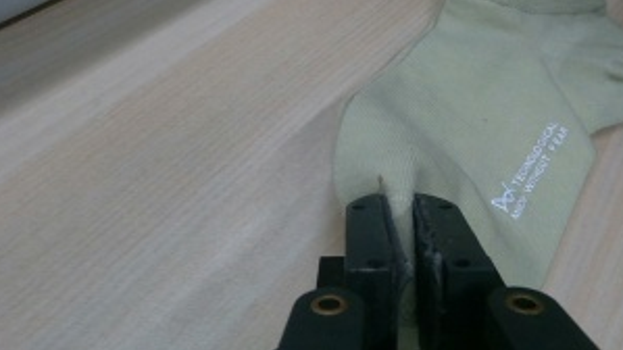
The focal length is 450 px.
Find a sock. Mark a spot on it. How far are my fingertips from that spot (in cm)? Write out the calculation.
Where the fingertips would meet: at (403, 226), depth ≈ 11.2 cm
Sock: at (471, 121), depth ≈ 16.2 cm
Ahead = object depth - fingertip depth = 16.2 - 11.2 = 5.0 cm
Right of the fingertips ≈ 2.9 cm
Down from the fingertips ≈ -3.4 cm
Total distance = √(ahead² + right² + down²) = √(5.0² + 2.9² + (-3.4)²) = 6.7 cm
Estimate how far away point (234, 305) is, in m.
0.126
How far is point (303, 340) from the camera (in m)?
0.061
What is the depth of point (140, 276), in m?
0.125
